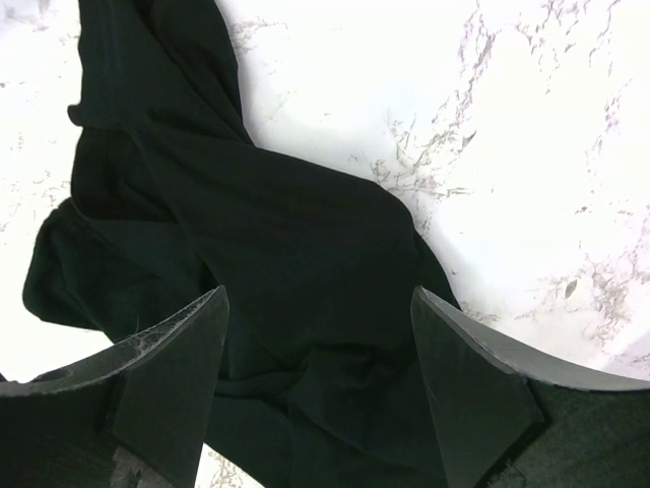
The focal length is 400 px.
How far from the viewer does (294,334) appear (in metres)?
0.246

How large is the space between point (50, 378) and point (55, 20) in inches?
13.45

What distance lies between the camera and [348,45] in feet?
0.937

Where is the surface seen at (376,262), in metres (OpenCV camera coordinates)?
(0.034, 0.011, 0.254)

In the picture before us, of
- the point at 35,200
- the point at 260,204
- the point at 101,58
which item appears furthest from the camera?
the point at 35,200

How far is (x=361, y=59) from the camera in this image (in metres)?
0.285

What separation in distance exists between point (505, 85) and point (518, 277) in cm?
13.5

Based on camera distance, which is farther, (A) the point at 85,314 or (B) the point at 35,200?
(B) the point at 35,200

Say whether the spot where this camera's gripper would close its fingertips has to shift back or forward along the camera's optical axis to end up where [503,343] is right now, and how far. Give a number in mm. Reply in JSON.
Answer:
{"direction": "back", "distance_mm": 56}

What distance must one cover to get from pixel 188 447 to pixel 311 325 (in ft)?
0.467

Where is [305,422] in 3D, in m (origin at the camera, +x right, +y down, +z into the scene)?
(-0.012, 0.113, 0.253)

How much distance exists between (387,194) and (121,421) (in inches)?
8.46

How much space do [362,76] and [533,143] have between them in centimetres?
13.0

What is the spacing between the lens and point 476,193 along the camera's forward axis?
28.0cm

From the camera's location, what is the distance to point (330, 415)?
24.3 cm

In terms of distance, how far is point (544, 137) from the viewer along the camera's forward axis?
27.5 cm

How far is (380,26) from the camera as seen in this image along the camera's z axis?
0.931 feet

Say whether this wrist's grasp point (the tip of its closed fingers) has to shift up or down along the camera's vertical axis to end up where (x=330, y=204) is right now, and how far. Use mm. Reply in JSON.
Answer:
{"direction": "up", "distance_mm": 46}

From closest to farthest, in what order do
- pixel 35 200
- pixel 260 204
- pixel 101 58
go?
pixel 260 204, pixel 101 58, pixel 35 200

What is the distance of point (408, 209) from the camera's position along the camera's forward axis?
26.6 cm

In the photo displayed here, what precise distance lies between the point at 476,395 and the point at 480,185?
0.724ft

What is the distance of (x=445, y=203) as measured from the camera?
281 millimetres

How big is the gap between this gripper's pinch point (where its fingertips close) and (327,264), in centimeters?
9.8

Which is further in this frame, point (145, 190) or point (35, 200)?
point (35, 200)

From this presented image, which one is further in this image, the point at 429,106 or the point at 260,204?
the point at 429,106

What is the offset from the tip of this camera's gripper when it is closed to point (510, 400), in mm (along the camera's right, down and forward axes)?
(36, 7, -78)

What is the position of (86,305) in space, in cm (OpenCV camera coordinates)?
(-16.6, 4.2, 27.6)
